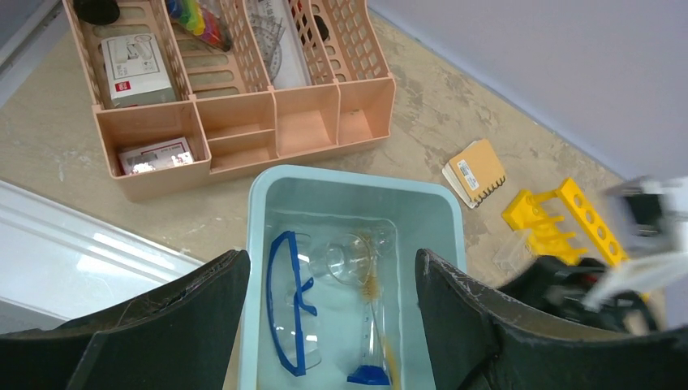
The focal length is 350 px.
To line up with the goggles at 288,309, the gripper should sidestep left.
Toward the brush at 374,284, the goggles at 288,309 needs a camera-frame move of 102 mm right, 23 mm up and 23 mm forward.
